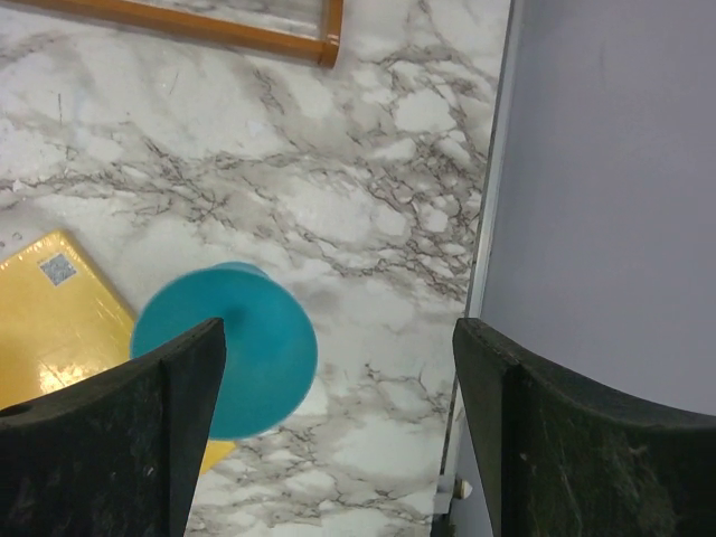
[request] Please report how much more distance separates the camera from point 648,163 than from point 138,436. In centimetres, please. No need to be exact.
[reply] about 22 centimetres
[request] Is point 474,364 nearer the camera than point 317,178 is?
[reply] yes
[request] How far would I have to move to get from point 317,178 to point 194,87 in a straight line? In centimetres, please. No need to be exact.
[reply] about 12 centimetres
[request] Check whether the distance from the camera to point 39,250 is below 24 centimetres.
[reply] no
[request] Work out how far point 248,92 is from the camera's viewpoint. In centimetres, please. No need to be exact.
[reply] about 36 centimetres
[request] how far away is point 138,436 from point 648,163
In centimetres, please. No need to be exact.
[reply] about 34 centimetres
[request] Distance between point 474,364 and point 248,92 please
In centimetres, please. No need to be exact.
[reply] about 31 centimetres
